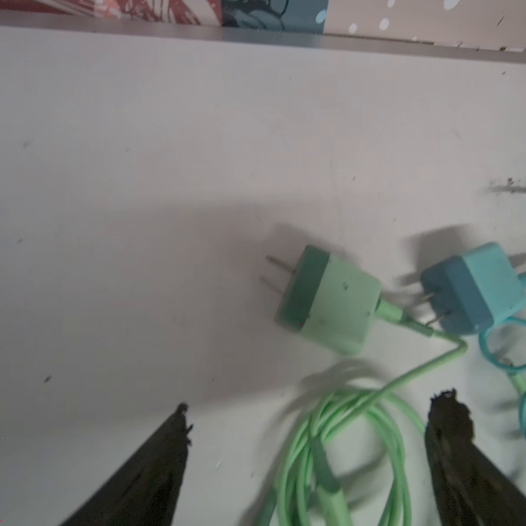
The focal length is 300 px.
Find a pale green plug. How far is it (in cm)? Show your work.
Location: (330, 300)
Edges: (329, 347), (366, 273)
Span in the image = √((366 − 329)² + (347 − 273)²) = 83 px
Physical span ≈ 4.0 cm
Distance = focal length × physical span ÷ span in the image = 300 × 4.0 ÷ 83 = 14.5 cm
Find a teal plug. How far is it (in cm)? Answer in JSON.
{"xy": [475, 286], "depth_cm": 16.5}
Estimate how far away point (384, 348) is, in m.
0.173
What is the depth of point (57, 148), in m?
0.170
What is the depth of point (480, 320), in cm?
16.2
